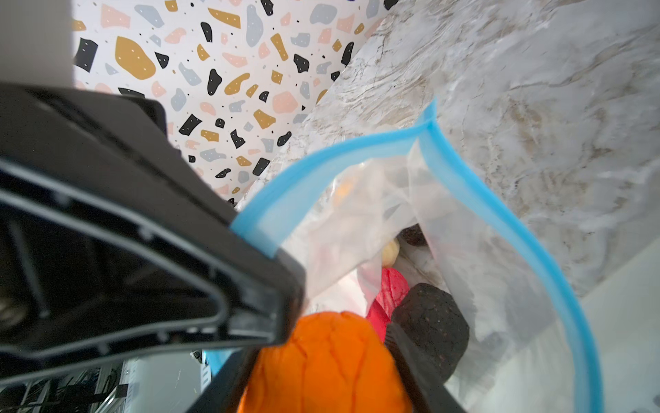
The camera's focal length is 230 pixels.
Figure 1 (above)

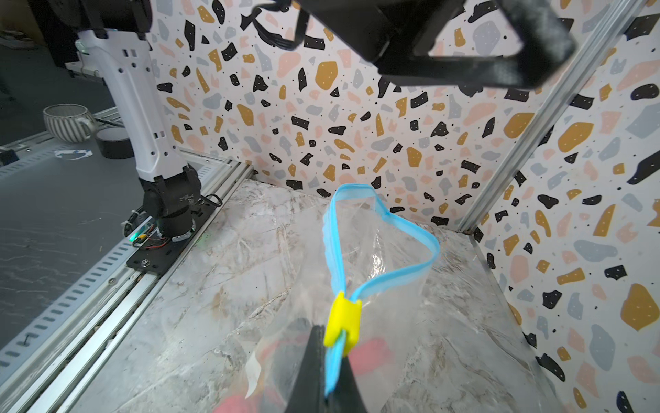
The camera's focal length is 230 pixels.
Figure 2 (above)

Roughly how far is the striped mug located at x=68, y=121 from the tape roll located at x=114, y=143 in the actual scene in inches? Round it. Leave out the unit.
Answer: 5
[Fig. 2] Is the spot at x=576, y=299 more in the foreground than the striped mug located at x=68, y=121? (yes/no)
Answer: yes
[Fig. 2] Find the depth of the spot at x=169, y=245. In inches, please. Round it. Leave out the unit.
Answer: 18
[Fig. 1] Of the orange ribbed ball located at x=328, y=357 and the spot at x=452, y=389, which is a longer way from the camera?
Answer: spot at x=452, y=389
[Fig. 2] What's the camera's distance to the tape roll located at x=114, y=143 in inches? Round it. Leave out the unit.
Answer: 24
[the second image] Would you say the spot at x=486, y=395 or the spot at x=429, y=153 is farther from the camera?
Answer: spot at x=429, y=153
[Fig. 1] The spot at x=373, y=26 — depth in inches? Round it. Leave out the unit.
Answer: 21
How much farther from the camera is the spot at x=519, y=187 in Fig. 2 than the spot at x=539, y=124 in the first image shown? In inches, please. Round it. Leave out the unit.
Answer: 14
